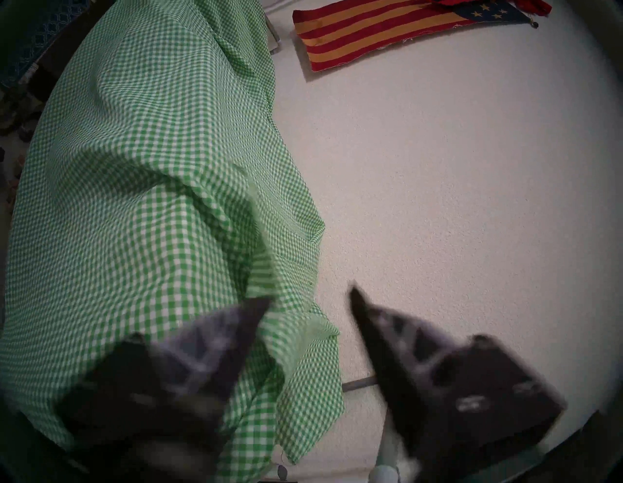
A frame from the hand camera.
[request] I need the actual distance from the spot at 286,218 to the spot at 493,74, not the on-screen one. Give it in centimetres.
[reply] 58.8 cm.
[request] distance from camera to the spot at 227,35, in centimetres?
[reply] 41.1 cm.
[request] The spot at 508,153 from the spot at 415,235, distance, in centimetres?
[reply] 24.3 cm.
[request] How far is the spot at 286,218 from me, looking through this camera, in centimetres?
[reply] 30.3 cm.
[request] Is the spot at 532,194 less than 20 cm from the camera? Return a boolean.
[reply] False
